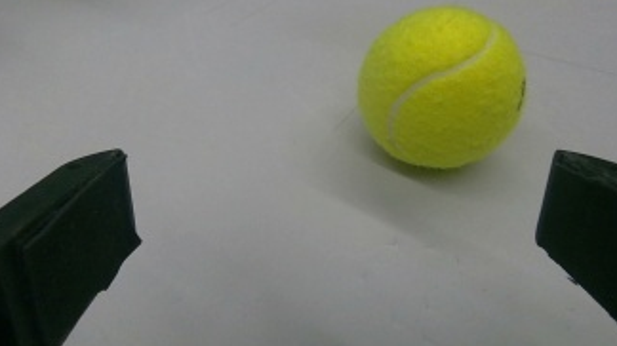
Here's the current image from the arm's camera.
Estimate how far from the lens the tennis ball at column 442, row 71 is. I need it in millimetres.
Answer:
Close to 142 millimetres.
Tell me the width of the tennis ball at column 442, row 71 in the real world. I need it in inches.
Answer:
2.4 inches
